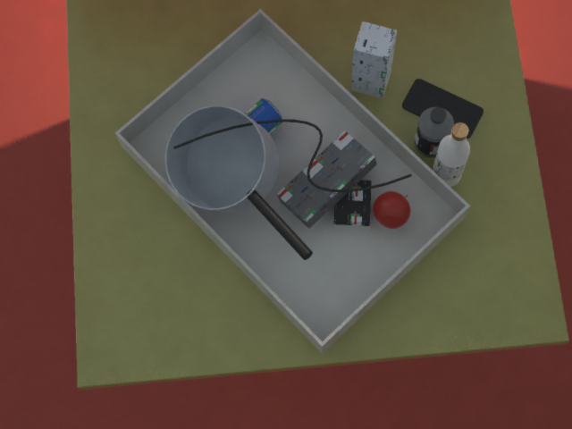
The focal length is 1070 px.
The 3D distance between the point at (x=374, y=147) and the bottle at (x=433, y=130) comes to 0.16 meters.
The distance from the camera to the box at (x=327, y=173) is 2.13 meters.
Relative to the camera, the bottle at (x=433, y=130) sits at a depth of 2.09 meters.
As for the point at (x=96, y=426) and the point at (x=332, y=202), the farther away is the point at (x=96, y=426).
